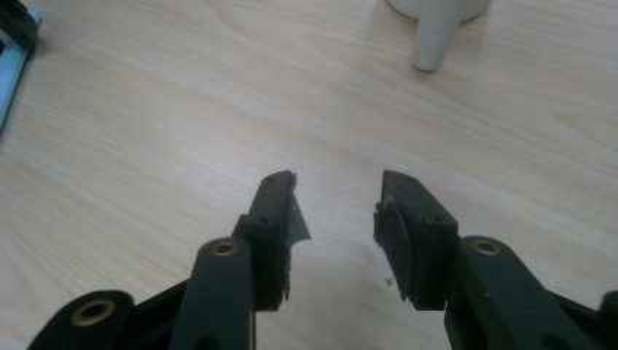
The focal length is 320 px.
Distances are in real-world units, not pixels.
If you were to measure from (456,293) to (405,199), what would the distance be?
0.083ft

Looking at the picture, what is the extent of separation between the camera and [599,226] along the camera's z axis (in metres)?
0.138

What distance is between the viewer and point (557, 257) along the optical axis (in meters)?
0.134

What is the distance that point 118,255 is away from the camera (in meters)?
0.148

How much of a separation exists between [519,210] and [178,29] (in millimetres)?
227

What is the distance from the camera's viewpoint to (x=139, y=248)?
0.149 m

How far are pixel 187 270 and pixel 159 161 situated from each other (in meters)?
0.062

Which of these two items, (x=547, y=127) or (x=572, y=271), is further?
(x=547, y=127)

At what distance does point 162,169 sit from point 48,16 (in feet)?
0.547

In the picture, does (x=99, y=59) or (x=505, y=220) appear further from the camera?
(x=99, y=59)

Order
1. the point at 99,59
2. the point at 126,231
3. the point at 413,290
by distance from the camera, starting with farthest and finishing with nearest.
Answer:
the point at 99,59 → the point at 126,231 → the point at 413,290

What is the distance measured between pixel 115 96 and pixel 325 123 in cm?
12.8

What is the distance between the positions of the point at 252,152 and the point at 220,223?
0.041 meters

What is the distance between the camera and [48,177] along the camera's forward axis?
0.169m

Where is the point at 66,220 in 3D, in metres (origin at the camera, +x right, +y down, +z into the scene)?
(-0.121, 0.023, 0.158)

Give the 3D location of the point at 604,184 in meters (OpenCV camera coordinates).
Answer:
(0.138, 0.005, 0.146)

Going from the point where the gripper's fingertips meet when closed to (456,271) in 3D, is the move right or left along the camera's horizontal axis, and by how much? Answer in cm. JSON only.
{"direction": "right", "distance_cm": 2.4}

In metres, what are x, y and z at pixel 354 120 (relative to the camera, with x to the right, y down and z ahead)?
(0.025, -0.029, 0.172)

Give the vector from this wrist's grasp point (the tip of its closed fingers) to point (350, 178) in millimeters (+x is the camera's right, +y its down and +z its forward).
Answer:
(12, -5, 45)

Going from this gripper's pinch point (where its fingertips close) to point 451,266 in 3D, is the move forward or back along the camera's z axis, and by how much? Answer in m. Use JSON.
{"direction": "back", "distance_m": 0.040}

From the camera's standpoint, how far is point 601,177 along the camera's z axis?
148 millimetres

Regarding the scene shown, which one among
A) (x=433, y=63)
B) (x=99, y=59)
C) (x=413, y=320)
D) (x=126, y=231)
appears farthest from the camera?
(x=99, y=59)

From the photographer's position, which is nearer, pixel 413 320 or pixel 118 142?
pixel 413 320

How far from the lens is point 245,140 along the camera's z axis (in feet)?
0.560

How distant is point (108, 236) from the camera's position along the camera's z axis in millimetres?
153

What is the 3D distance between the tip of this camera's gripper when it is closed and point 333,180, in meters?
0.045

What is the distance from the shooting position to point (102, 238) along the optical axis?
153 mm
